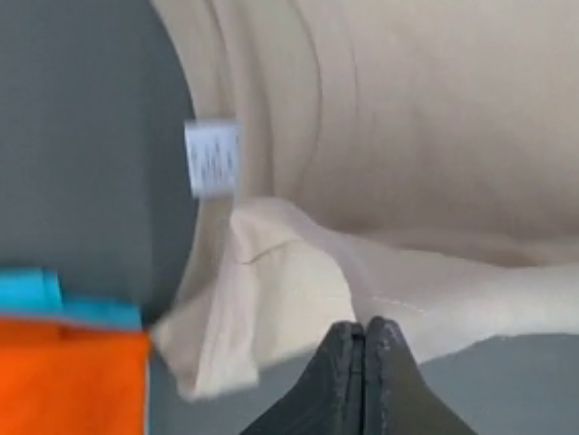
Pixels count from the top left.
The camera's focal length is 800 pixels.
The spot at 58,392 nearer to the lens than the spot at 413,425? no
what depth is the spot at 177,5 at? around 36.6cm
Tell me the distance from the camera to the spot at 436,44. around 37.4cm
